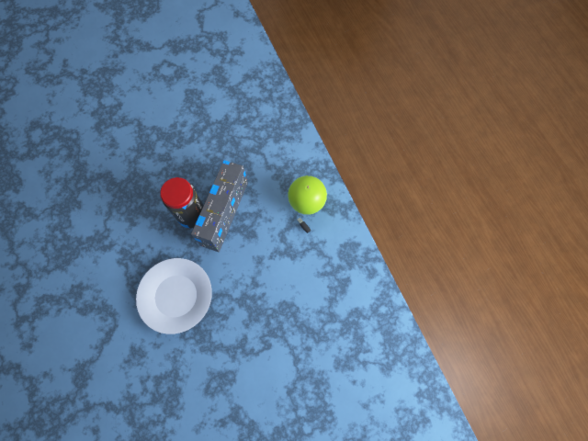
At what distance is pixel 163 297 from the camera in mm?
838

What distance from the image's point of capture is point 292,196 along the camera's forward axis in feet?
2.775

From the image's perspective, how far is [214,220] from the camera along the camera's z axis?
80.3 cm

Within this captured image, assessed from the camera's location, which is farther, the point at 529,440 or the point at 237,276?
the point at 529,440

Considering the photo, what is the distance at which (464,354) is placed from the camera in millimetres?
1656

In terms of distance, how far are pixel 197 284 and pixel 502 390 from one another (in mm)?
1366

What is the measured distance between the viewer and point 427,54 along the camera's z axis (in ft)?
6.979

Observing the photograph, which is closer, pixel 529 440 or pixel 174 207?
pixel 174 207

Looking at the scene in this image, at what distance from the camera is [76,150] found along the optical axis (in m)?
0.951

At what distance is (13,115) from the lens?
0.982 m

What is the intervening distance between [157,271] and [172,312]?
8.9 cm

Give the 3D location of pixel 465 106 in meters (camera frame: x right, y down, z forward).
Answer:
(0.830, -0.554, 2.027)

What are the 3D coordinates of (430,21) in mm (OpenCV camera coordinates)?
(716, -1044, 2196)

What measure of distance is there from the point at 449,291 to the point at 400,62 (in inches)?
45.86

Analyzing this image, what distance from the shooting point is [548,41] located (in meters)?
2.149

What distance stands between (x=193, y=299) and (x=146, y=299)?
0.300 ft

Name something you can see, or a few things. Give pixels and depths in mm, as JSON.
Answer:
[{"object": "jar", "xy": [181, 201], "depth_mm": 769}, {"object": "plate", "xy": [174, 296], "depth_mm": 838}, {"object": "box", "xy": [220, 206], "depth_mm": 813}]

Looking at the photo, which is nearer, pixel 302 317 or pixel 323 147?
pixel 302 317
